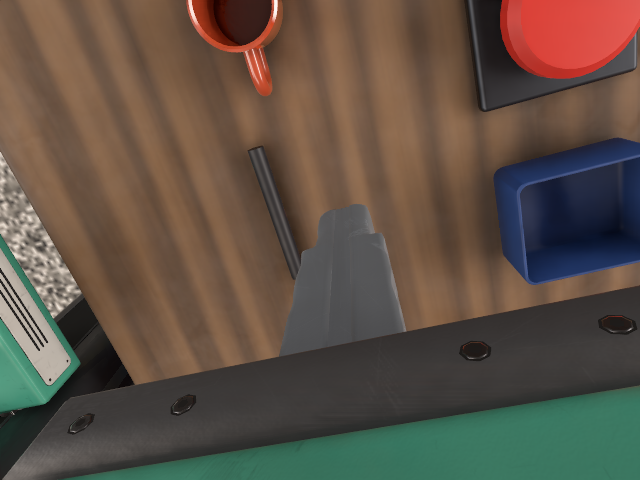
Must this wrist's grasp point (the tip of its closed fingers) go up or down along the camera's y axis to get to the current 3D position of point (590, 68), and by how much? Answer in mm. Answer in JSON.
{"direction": "up", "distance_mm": 126}

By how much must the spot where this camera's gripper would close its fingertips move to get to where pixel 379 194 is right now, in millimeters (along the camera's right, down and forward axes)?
(46, -42, 227)

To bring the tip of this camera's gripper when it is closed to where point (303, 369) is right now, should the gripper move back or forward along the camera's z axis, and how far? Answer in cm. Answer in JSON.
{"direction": "back", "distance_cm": 11.2}

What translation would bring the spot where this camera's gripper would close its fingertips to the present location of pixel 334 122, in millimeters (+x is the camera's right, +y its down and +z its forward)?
(0, -106, 201)

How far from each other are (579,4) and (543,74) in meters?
0.048

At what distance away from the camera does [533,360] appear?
0.060 meters

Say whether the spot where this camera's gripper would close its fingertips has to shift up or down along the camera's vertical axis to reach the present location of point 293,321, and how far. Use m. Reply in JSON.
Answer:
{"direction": "down", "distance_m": 0.025}

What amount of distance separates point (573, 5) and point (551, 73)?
0.045 m

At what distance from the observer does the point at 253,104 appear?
38.2 centimetres

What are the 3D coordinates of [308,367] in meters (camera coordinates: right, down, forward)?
(-0.002, 0.022, 0.073)

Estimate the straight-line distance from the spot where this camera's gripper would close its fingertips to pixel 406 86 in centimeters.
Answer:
23.9

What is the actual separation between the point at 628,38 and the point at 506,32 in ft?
0.283

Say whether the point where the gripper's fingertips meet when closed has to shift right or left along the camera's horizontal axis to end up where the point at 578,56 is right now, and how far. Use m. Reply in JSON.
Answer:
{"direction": "right", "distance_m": 0.178}

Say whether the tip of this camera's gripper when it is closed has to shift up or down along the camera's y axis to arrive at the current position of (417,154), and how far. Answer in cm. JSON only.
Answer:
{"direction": "up", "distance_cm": 7.8}

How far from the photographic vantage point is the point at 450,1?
34.5cm

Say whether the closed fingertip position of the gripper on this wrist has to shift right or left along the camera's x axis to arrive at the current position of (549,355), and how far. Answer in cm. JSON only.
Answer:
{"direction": "right", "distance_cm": 2.0}

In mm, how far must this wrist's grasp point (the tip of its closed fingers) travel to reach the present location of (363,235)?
41

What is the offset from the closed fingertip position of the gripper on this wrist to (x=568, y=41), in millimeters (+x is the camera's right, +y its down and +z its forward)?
(168, -141, 118)

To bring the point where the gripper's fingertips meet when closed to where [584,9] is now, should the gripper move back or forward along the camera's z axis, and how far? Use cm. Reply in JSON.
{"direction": "forward", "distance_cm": 10.8}

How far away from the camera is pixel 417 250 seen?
1.427 feet
